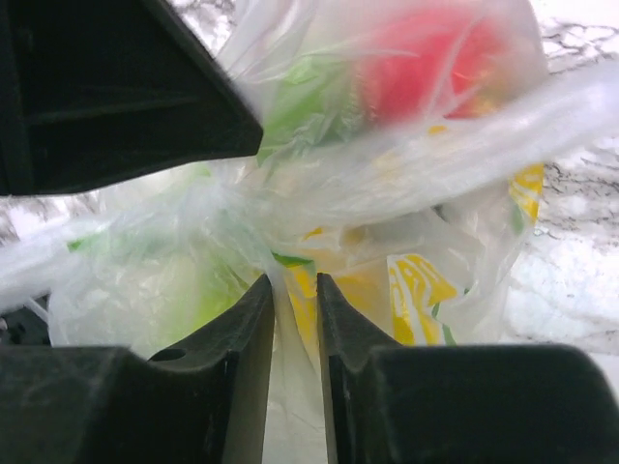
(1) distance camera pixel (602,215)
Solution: 0.203 m
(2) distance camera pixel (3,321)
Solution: 0.405 m
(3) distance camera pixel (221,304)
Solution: 0.155 m
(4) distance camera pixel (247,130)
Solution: 0.138 m
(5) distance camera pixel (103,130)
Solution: 0.109 m
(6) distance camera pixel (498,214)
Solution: 0.214 m
